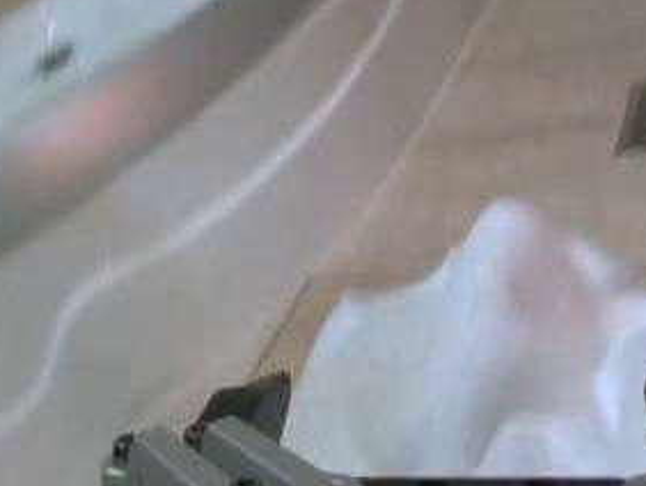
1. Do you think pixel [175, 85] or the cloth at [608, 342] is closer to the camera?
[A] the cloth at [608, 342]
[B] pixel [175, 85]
A
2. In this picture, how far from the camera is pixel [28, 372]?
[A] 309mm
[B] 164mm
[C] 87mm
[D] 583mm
D
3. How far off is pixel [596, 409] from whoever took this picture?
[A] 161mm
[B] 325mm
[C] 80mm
B
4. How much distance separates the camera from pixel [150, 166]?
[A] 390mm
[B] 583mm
B
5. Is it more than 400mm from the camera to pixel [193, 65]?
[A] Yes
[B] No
A
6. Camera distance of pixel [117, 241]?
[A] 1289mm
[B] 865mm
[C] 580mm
C
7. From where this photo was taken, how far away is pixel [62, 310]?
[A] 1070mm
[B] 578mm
B
